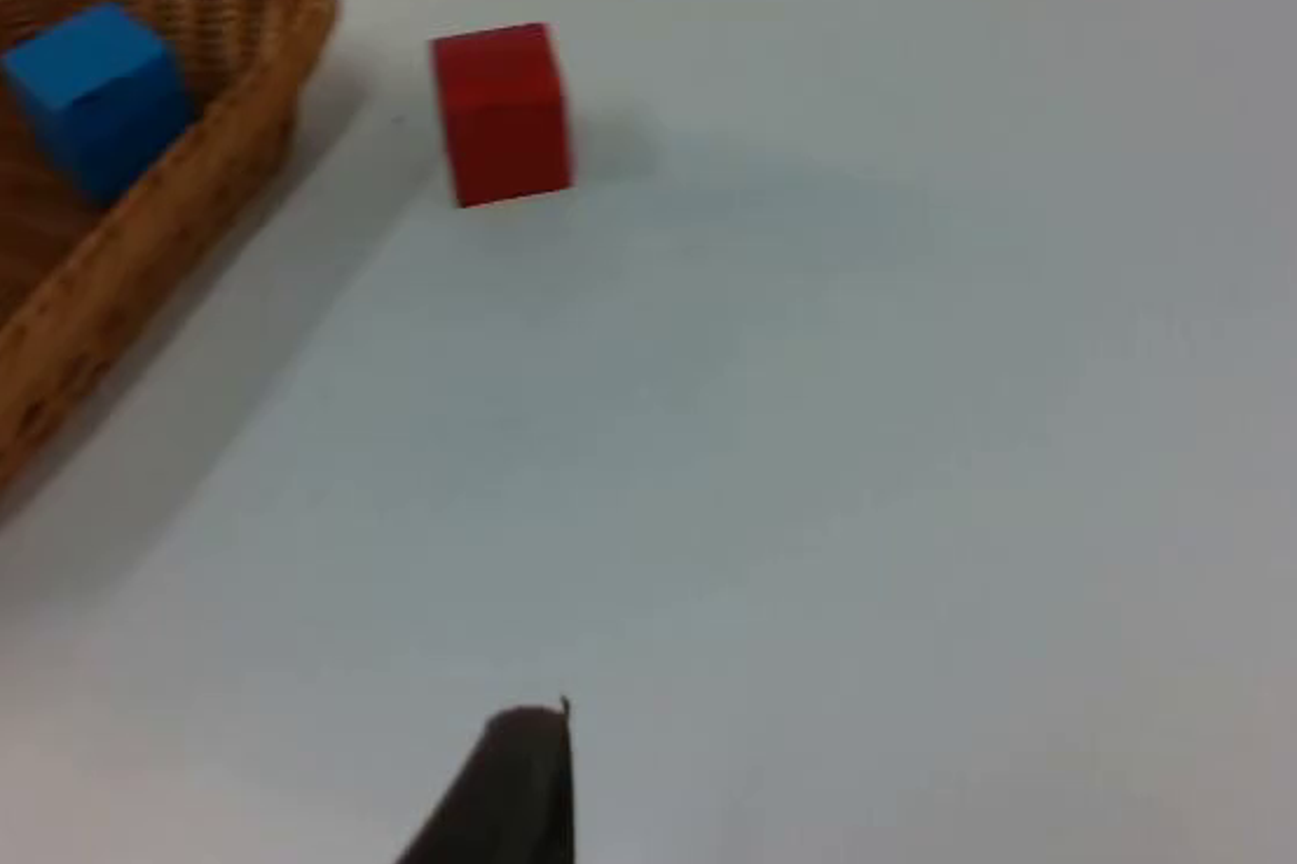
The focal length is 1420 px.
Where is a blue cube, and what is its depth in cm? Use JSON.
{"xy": [97, 83], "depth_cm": 54.9}
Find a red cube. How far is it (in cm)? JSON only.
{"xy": [497, 73], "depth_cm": 56.4}
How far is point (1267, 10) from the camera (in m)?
0.658
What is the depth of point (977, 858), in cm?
40.1
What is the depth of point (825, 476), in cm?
49.1
